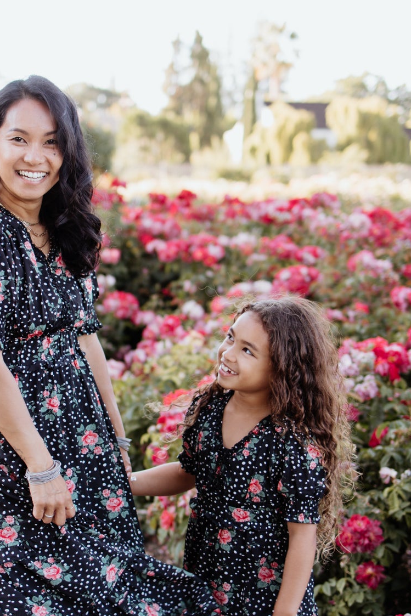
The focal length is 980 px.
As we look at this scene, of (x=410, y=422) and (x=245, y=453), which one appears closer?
(x=245, y=453)

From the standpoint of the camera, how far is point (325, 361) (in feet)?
7.05

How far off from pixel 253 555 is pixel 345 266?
3.57 metres

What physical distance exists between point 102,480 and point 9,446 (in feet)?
0.83

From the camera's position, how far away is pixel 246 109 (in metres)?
45.6

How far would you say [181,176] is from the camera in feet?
92.1

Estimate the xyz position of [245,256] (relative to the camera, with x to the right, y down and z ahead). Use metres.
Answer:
(0.24, -0.31, 6.07)

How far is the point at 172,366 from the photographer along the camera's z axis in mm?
4147

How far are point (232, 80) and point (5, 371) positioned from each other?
77.6 metres

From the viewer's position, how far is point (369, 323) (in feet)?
14.4

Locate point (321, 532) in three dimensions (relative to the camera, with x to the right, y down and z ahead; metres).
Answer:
(0.28, 0.55, 2.38)

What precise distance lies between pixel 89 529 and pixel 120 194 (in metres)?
5.13

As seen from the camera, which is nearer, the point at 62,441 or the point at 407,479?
the point at 62,441

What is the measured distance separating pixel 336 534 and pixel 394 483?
693mm

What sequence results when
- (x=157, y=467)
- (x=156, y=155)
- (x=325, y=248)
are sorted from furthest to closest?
1. (x=156, y=155)
2. (x=325, y=248)
3. (x=157, y=467)

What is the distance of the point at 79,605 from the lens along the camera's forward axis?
202 cm

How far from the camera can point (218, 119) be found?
50418 mm

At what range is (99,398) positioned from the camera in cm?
220

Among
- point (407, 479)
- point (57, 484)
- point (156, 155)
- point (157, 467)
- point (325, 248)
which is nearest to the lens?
point (57, 484)

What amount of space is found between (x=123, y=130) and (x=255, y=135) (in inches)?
341

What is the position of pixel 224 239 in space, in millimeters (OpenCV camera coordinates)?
(115, -419, 6100)

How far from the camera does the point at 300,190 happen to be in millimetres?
15586

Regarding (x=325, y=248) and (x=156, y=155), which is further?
(x=156, y=155)
